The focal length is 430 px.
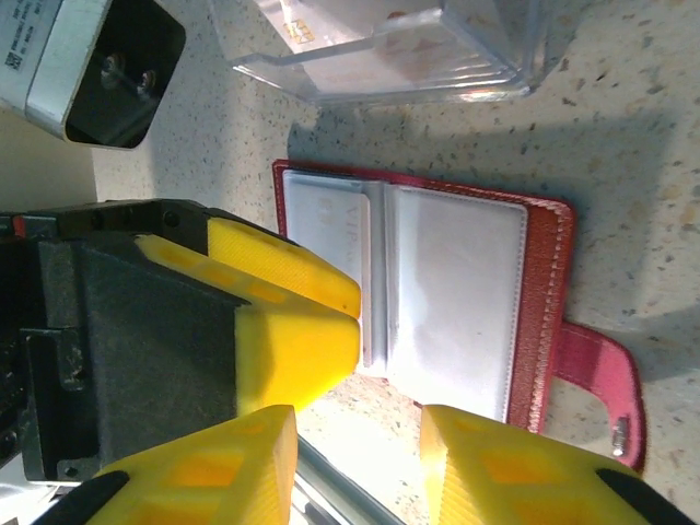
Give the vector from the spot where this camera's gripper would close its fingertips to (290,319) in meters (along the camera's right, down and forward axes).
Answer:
(-0.016, -0.022, 0.006)

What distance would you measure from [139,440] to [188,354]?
2.6 centimetres

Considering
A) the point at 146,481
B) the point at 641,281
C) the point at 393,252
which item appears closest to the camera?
the point at 146,481

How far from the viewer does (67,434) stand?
0.107 m

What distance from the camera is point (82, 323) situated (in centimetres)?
9.8

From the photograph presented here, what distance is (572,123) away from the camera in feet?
0.401

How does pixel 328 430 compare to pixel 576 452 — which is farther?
pixel 328 430

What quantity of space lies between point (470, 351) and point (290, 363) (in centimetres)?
8.5

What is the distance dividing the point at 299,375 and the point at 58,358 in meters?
0.058

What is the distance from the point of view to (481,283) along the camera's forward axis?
150mm

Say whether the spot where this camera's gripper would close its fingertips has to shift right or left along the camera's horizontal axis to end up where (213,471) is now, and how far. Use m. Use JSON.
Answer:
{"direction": "left", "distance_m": 0.024}

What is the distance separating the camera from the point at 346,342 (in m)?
0.114

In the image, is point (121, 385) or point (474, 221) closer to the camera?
point (121, 385)

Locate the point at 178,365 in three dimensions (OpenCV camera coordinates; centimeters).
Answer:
(-3.9, 2.2, 9.5)

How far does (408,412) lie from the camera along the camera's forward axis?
0.213 m

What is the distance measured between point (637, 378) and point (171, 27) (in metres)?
0.175

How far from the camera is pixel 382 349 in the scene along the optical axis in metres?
0.199

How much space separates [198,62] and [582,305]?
26.3 cm

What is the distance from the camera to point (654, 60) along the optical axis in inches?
4.12

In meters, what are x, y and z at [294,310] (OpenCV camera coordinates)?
(-0.014, 0.010, 0.104)

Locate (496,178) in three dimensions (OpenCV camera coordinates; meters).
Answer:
(0.049, -0.030, 0.144)

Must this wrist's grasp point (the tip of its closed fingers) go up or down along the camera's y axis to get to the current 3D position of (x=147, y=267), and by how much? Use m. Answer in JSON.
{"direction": "up", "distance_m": 0.034}

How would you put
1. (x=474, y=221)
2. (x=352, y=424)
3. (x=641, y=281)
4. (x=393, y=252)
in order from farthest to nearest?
(x=352, y=424)
(x=393, y=252)
(x=474, y=221)
(x=641, y=281)

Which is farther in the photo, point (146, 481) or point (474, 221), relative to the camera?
point (474, 221)

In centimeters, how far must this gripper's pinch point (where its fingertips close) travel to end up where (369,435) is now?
16.5

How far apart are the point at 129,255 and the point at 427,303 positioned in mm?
111

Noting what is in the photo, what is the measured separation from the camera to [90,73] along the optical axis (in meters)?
0.106
